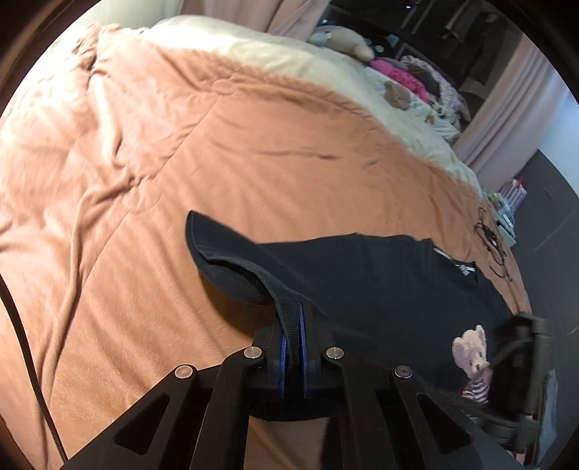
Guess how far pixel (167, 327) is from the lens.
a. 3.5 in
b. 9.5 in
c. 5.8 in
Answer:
c. 5.8 in
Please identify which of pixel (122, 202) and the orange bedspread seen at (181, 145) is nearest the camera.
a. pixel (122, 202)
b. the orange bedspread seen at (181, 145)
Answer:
a. pixel (122, 202)
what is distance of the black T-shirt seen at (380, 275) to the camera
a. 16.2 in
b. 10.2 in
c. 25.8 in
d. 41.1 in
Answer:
b. 10.2 in
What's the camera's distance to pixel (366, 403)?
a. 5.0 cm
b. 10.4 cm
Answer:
a. 5.0 cm
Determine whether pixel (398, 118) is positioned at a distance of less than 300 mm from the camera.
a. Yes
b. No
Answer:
b. No
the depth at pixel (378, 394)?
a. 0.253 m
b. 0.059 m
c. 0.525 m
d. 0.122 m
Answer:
b. 0.059 m
